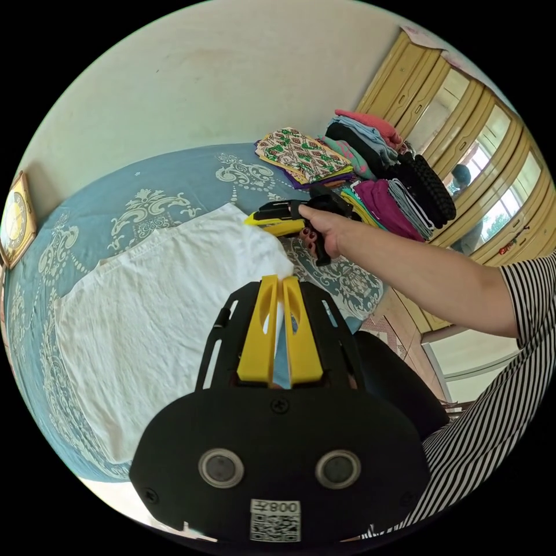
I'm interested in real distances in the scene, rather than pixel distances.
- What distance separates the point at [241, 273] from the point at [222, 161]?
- Around 0.656 metres.
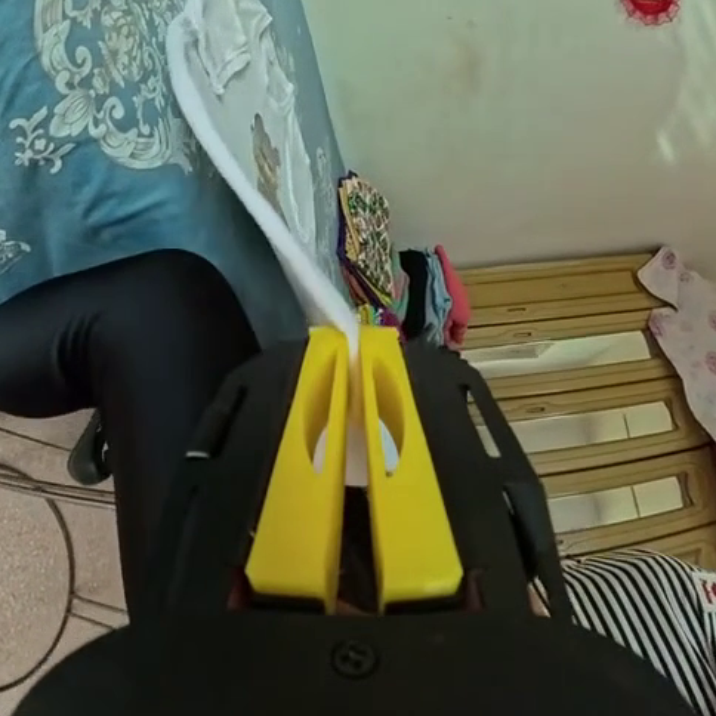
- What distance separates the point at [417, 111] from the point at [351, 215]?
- Around 0.559 metres.
